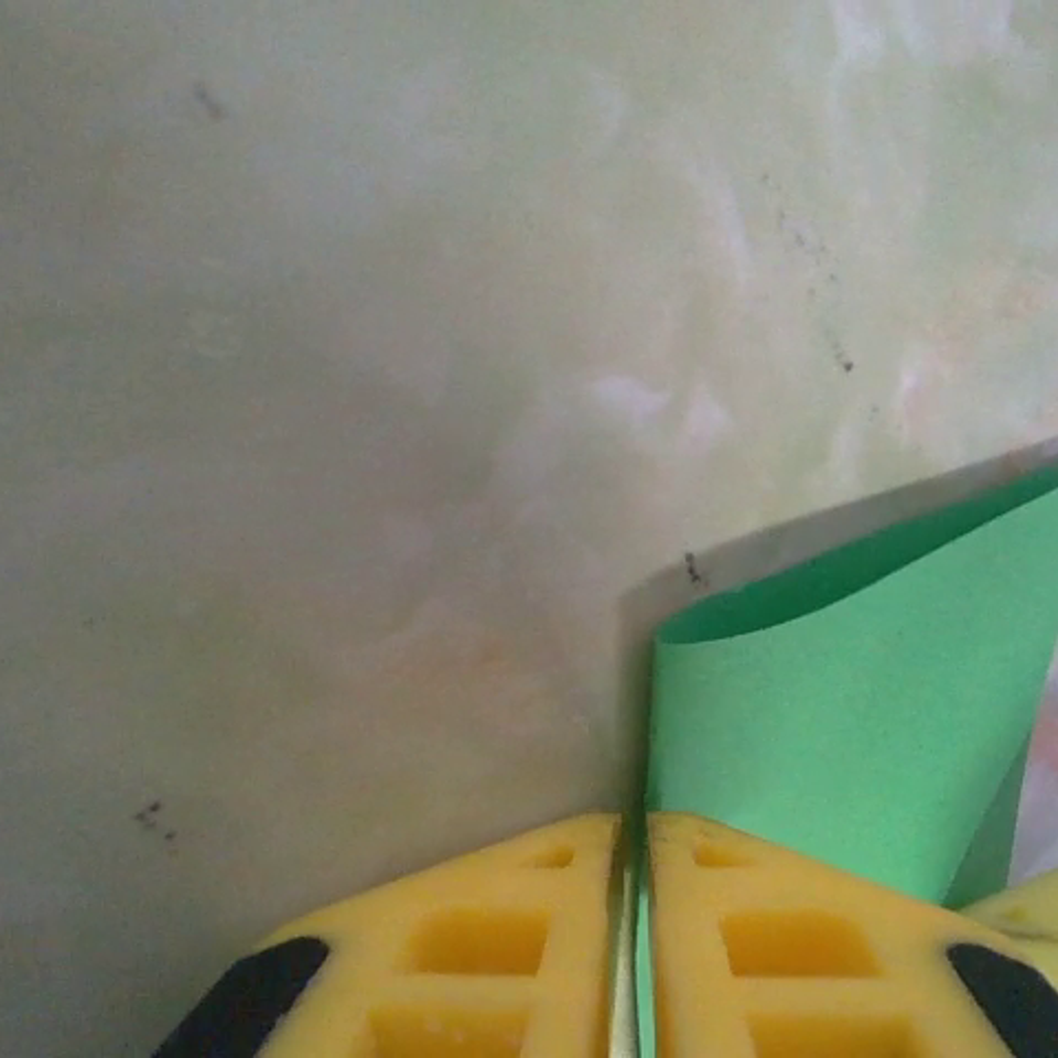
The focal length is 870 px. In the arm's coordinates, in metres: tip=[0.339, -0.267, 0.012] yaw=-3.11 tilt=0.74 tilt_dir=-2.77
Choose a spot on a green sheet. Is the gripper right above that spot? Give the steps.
Green sheet: pixel (845, 704)
Going straight down, the gripper lands at: (631, 799)
Offset right in the image ~ 0.036 m
Offset up in the image ~ 0.001 m
Image right, in the arm's axes = (cos(yaw), sin(yaw)) = (cos(-3.11), sin(-3.11)) = (-1.000, -0.032)
Image up, in the arm's axes = (-sin(yaw), cos(yaw)) = (0.032, -1.000)
Move = offset right * image right + offset up * image up = 0.036 * (-1.000, -0.032) + 0.001 * (0.032, -1.000) = (-0.036, -0.002) m
New position = tip + move = (0.339, -0.267) + (-0.036, -0.002) = (0.303, -0.269) m
Length of the move = sqrt((-0.036)**2 + (-0.002)**2) = 0.036 m
Lined up (within 0.02 m)? 0.036 >= 0.02, so no
